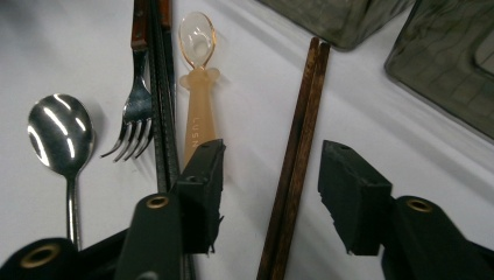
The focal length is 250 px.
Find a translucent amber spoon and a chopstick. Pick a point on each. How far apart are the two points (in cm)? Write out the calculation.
Translucent amber spoon: at (196, 32), depth ≈ 18.4 cm
Chopstick: at (276, 243), depth ≈ 11.9 cm
Difference across the image ≈ 13.7 cm
Depth difference = 18.4 − 11.9 = 6.5 cm
Total distance = √(difference across the image² + depth difference²) = √(13.7² + 6.5²) = 15.2 cm
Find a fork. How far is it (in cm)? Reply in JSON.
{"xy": [136, 137], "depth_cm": 15.6}
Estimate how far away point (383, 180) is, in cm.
6.8
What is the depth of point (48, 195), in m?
0.145
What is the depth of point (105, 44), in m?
0.208
